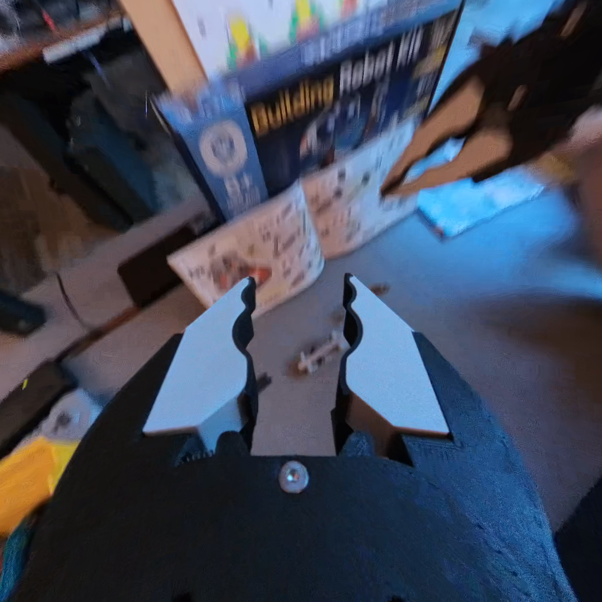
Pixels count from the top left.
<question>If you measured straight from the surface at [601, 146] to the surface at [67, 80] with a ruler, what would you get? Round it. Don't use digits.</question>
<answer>one hundred sixty centimetres</answer>
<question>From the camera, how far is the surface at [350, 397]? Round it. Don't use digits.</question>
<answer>seven centimetres</answer>
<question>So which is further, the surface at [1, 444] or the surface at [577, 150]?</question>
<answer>the surface at [1, 444]</answer>
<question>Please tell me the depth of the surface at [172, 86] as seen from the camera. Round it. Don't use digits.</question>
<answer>twenty-six centimetres</answer>
